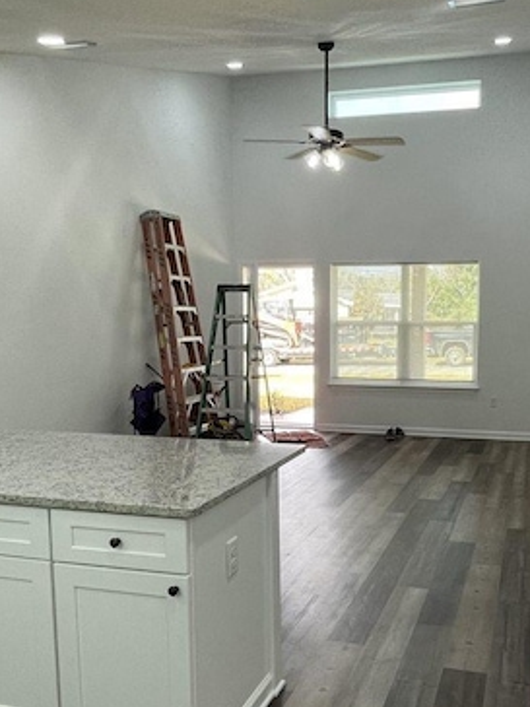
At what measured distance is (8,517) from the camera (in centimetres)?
217

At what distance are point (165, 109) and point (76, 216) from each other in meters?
1.73

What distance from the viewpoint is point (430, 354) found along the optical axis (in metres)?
7.40

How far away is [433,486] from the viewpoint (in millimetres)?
5274

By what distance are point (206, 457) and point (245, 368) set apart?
18.2 feet

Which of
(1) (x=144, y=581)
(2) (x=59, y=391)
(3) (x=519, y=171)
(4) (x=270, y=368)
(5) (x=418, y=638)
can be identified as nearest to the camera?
(1) (x=144, y=581)

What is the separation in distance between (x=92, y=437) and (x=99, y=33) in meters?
3.19

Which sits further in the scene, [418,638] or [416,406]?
[416,406]

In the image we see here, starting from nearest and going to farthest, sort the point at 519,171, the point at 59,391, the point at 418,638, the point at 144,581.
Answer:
the point at 144,581
the point at 418,638
the point at 59,391
the point at 519,171

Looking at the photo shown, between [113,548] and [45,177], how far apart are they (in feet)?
14.1

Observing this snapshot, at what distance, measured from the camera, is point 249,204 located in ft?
26.6

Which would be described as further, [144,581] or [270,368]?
[270,368]

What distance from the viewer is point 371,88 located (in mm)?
7346

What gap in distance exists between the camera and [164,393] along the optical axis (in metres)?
7.01

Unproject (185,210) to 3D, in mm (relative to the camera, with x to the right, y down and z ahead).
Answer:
(-749, -1425, 7389)

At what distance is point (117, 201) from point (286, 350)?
266 centimetres

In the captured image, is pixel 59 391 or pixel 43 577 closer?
pixel 43 577

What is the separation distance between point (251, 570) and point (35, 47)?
14.1ft

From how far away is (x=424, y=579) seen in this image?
3466 millimetres

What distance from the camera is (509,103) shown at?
22.4 ft

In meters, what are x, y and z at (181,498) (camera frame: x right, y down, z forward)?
(-0.22, 0.42, 1.99)

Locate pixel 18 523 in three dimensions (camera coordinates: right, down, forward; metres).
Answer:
(-0.71, 0.51, 2.16)

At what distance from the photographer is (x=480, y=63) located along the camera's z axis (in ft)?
22.6
